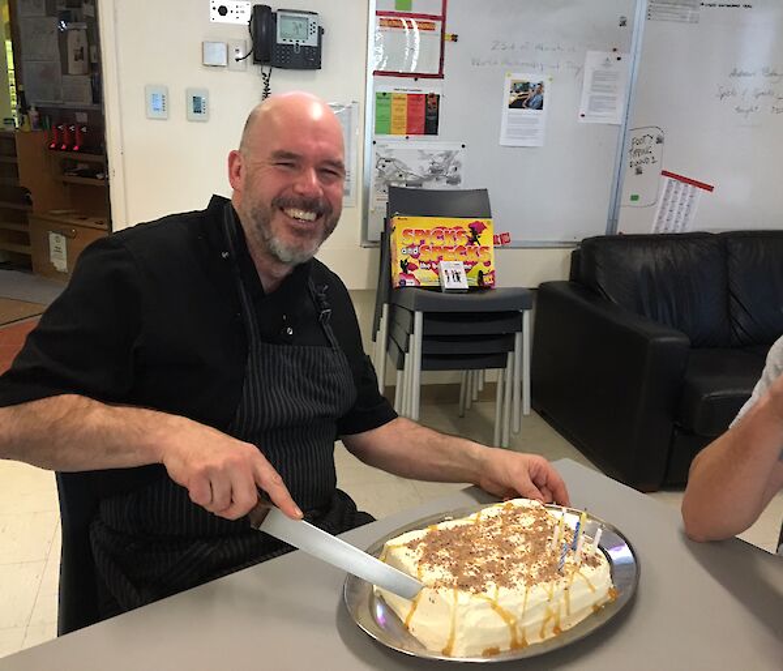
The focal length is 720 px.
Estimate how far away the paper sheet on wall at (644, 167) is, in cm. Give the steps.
Edge pixels: (648, 126), (639, 207)
Real size ≈ 37.7 cm
Size in the image = √((648 − 639)² + (207 − 126)²) = 81 px
Distance from the camera = focal length × real size ÷ size in the image = 720 × 37.7 ÷ 81 = 335.1 cm
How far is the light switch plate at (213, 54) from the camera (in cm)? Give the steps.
Edge pixels: (215, 41), (215, 67)
Real size ≈ 10.2 cm
Size in the image = 67 − 41 = 26 px
Distance from the camera = focal length × real size ÷ size in the image = 720 × 10.2 ÷ 26 = 282.5 cm
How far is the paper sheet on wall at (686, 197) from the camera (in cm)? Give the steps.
Edge pixels: (667, 169), (657, 233)
Real size ≈ 30.1 cm
Size in the image = √((667 − 657)² + (233 − 169)²) = 65 px
Distance from the camera = focal length × real size ÷ size in the image = 720 × 30.1 ÷ 65 = 333.4 cm
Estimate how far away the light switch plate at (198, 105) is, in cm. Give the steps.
Edge pixels: (197, 88), (197, 121)
Real size ≈ 13.0 cm
Size in the image = 121 − 88 = 33 px
Distance from the camera = focal length × real size ÷ size in the image = 720 × 13.0 ÷ 33 = 283.6 cm
